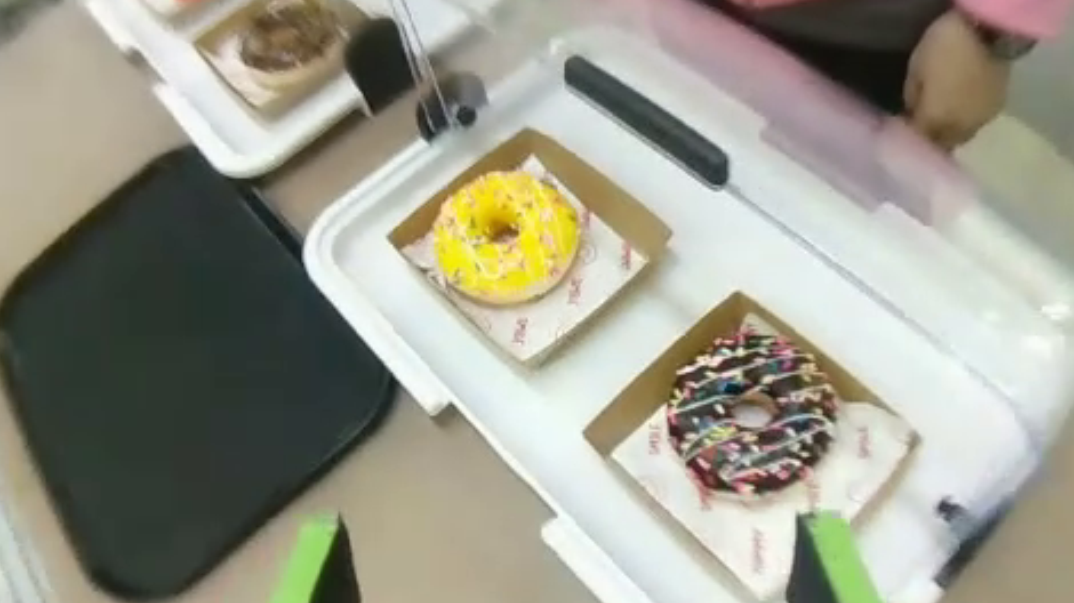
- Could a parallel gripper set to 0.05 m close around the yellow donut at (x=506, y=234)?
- No
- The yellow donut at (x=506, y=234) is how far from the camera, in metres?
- Approximately 0.541 m
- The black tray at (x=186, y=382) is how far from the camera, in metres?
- Approximately 0.593 m
